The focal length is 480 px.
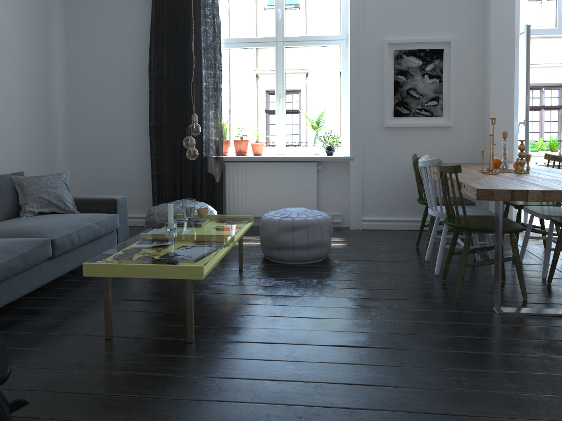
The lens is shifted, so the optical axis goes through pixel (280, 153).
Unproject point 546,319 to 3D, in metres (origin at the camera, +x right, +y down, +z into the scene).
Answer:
(1.45, 0.91, 2.63)

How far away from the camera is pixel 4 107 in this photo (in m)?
4.36

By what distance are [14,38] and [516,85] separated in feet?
15.9

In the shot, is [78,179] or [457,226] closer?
[457,226]

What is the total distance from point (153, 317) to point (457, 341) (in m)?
1.61

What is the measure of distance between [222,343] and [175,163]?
3014 millimetres

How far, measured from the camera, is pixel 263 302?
292 centimetres

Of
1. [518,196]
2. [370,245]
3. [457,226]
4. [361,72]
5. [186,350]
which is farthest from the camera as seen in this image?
[361,72]

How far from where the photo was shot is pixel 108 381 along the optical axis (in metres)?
2.01

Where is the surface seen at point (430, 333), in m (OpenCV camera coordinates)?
(0.76, 0.92, 2.46)

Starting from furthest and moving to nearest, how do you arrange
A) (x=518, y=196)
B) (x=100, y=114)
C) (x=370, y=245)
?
(x=100, y=114) → (x=370, y=245) → (x=518, y=196)

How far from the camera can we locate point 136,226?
533 cm

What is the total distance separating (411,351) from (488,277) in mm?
1398

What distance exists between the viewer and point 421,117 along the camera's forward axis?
4964 mm

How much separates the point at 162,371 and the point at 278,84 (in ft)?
12.9

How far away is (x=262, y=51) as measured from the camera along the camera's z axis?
5.61 metres

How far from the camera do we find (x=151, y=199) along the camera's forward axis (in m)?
5.33

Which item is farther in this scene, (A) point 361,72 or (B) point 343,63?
(B) point 343,63

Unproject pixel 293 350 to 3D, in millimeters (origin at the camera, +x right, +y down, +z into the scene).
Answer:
(58, 931, 2280)

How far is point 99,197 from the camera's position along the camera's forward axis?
409 centimetres

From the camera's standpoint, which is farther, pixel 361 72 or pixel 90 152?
pixel 90 152

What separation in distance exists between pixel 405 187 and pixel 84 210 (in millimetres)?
3097

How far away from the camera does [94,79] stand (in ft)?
17.5
